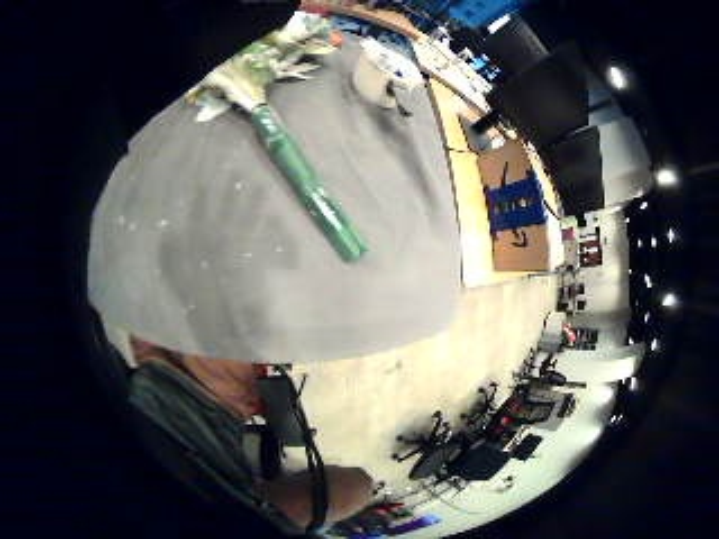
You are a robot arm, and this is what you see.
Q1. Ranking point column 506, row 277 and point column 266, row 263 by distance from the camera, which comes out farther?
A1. point column 506, row 277

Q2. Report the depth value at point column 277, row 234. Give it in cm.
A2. 19.8 centimeters

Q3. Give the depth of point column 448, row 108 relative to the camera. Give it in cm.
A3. 47.0 centimeters

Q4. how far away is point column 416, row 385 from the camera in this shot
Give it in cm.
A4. 102.3 centimeters

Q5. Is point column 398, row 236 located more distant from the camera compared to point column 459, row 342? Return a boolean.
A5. false

